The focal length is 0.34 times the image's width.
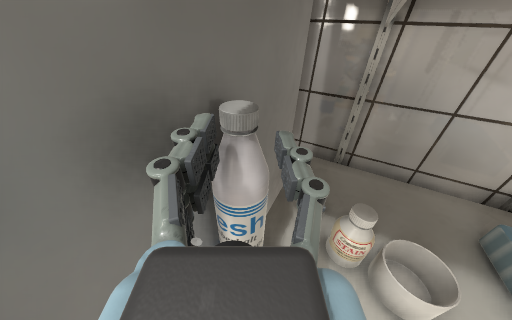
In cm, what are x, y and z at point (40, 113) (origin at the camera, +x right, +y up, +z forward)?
(-9.5, 2.0, 8.3)

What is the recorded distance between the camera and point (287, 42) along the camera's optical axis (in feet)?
1.02

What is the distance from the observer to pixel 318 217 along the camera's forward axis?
90 mm

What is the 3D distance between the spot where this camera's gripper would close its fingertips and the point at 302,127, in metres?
0.47

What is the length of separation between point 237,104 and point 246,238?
161 mm

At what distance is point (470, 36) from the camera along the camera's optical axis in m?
0.34

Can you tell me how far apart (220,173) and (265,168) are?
47mm

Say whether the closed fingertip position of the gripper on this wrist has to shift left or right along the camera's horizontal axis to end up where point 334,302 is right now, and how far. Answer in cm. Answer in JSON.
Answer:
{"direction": "right", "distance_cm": 2.7}

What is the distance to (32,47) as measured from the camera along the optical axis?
75 mm

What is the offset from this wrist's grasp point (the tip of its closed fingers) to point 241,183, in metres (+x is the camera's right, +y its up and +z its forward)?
(-0.007, -0.034, 0.038)

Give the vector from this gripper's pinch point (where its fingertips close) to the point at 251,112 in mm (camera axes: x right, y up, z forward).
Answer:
(4, 29, 13)

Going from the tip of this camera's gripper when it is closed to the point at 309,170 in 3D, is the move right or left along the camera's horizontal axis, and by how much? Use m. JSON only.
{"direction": "right", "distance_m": 0.040}

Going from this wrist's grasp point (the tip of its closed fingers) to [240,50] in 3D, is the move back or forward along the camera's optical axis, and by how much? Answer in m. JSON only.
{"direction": "forward", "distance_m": 0.056}

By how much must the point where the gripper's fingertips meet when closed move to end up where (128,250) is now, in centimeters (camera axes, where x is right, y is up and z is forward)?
(-9.2, -8.2, 0.1)

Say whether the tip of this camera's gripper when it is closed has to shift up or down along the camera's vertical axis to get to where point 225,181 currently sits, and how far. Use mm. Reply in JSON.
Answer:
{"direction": "down", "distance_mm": 33}

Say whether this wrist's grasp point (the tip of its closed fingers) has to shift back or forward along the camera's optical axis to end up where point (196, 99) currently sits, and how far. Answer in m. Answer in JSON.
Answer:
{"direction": "forward", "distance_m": 0.019}

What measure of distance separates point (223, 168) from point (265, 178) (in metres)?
0.05

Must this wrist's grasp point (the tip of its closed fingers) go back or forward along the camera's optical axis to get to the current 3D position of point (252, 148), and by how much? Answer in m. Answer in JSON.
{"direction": "forward", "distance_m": 0.033}

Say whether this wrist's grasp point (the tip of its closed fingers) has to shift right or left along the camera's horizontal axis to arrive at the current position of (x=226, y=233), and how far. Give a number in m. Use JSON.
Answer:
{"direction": "left", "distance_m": 0.029}

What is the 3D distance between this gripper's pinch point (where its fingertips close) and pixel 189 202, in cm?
6.0
